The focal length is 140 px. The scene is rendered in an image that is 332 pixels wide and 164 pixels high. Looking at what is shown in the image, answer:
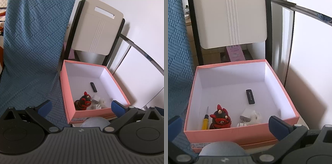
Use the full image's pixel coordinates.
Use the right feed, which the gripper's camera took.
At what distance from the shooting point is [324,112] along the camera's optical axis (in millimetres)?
459

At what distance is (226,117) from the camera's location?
0.41 m

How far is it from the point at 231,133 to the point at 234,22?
44.1 centimetres

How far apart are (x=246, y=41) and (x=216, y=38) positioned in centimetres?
13.8

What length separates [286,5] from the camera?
0.57m

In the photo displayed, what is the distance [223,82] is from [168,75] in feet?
0.88

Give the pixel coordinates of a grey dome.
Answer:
(222, 149)

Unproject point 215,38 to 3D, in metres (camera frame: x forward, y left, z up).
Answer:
(0.563, 0.142, 0.188)

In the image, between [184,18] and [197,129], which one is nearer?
[197,129]

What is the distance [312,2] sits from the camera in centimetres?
41.3

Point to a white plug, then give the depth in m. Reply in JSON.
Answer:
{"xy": [245, 117], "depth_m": 0.475}

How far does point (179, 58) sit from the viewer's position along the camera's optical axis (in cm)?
55.4

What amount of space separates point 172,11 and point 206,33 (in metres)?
0.18

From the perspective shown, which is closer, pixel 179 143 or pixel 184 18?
pixel 179 143

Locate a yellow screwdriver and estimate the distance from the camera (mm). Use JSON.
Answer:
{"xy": [205, 120], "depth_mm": 468}

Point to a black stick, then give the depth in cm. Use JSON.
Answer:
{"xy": [250, 96], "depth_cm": 58.3}

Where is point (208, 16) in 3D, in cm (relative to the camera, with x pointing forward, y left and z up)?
(50.8, 15.9, 26.7)

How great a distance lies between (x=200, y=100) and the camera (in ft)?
1.80

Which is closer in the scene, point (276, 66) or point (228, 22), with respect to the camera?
point (228, 22)

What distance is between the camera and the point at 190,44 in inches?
22.74

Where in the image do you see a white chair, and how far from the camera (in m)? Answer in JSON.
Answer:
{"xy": [232, 13], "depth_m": 0.531}

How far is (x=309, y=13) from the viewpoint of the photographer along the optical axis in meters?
0.44
